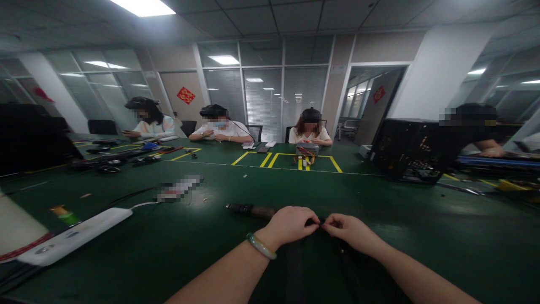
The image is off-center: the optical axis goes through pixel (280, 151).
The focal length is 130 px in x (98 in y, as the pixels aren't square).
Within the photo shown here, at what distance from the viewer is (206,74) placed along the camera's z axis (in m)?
2.806

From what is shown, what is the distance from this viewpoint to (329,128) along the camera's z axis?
2728 millimetres

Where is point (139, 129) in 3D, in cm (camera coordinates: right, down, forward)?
(-179.8, -36.7, 166.9)

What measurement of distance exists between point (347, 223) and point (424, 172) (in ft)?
1.943

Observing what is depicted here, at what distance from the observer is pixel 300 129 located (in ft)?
4.278

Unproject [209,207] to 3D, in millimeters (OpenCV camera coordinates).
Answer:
(-227, 244, 421)

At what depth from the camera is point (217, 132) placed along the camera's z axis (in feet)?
4.156

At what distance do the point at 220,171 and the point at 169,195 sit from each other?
0.241 meters

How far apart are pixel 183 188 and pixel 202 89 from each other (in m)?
3.652

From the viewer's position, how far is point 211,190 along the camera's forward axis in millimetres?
530

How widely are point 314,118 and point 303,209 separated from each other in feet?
3.491

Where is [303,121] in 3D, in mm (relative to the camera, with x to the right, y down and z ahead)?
(221, -369, 1225)

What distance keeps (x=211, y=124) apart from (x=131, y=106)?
92.5cm

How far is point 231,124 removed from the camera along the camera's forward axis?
1310mm

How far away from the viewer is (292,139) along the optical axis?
1422mm

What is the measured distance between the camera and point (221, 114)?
1.220 m

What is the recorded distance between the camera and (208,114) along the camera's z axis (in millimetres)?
1151
